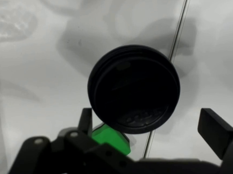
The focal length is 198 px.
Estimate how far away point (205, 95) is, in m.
0.279
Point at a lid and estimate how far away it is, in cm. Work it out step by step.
Pixel: (134, 88)
Edge pixels: (95, 64), (172, 112)
Span in pixels = √((172 − 95)² + (112 − 64)²) = 91 px
Actual span ≈ 7.6 cm
Depth = focal length × actual span ÷ span in pixels = 198 × 7.6 ÷ 91 = 16.5 cm
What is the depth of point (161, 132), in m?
0.302
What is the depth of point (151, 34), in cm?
24.3
